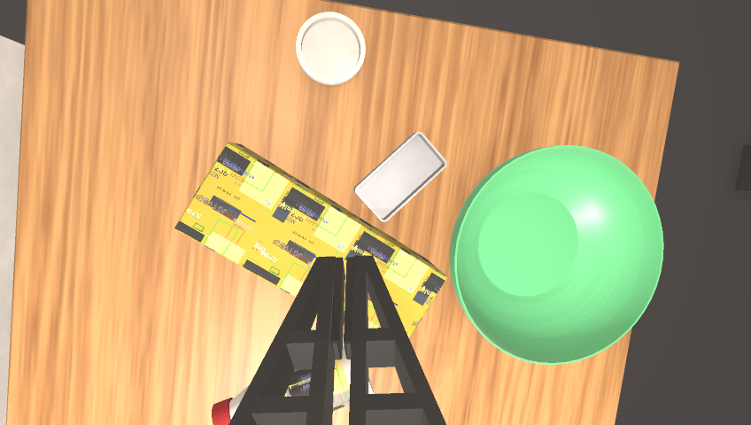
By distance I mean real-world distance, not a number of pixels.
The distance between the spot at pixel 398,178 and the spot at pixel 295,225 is 11 cm.
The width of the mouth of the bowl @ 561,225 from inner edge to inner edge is 16 cm.
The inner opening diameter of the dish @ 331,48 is 5 cm.
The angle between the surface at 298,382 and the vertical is 46°.
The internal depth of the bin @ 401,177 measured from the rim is 1 cm.
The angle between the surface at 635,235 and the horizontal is 66°.
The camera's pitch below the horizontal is 80°.
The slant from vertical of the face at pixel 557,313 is 51°.
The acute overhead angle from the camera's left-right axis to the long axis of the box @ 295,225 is 33°.
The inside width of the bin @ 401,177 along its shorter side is 3 cm.
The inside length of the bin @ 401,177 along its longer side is 7 cm.
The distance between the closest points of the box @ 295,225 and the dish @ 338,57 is 7 cm.
